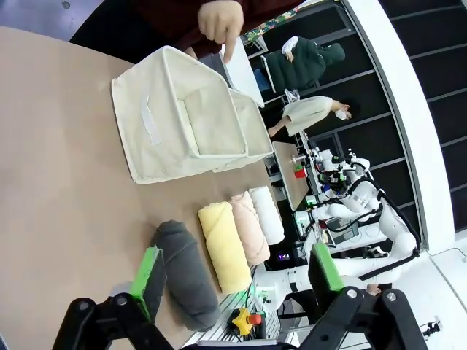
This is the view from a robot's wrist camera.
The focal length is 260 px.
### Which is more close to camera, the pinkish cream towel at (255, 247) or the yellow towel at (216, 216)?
It's the yellow towel.

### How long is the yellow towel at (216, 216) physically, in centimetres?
Roughly 21.0 cm at its longest.

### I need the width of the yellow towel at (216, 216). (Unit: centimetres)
7.8 cm, roughly.

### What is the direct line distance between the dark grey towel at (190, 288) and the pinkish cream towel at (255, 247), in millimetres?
About 344 mm.

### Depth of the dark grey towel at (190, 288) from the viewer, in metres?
0.419 m or so.

